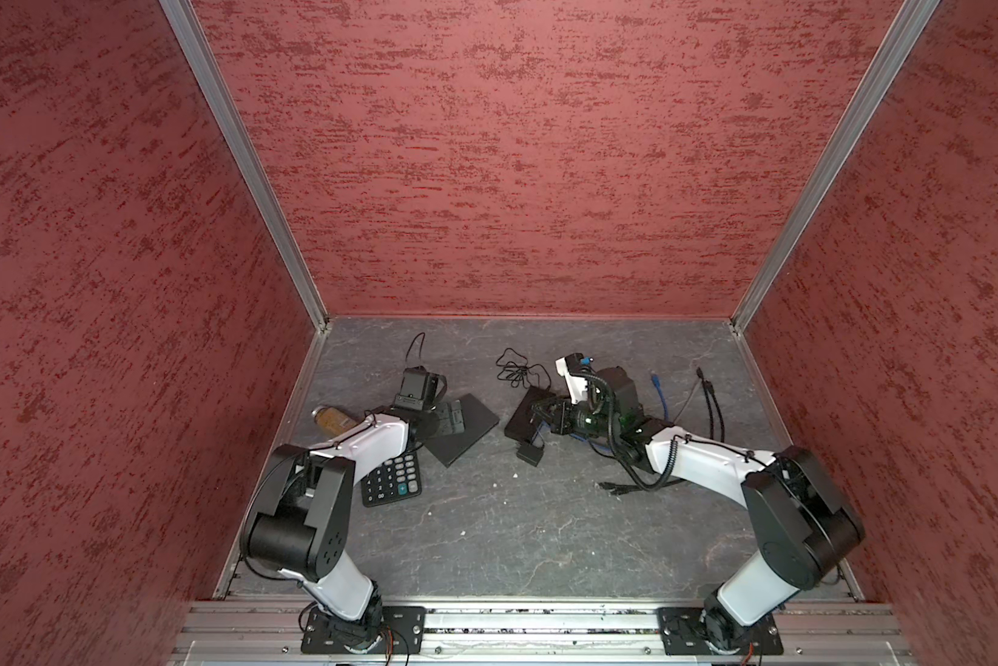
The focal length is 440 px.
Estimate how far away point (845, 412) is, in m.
0.892
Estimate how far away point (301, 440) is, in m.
1.001
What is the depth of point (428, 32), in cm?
74.8
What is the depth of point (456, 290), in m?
1.189
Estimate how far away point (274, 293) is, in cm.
105.1
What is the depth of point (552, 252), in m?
1.105
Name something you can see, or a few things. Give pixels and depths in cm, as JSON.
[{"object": "black power adapter with cable", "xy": [513, 365], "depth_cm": 113.1}, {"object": "blue ethernet cable", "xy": [653, 375], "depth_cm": 111.4}, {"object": "aluminium base rail", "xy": [455, 633], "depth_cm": 76.5}]
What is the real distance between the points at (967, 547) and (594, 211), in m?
0.863
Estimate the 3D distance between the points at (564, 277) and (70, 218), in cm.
92.5
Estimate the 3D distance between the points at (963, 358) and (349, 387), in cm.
116.8
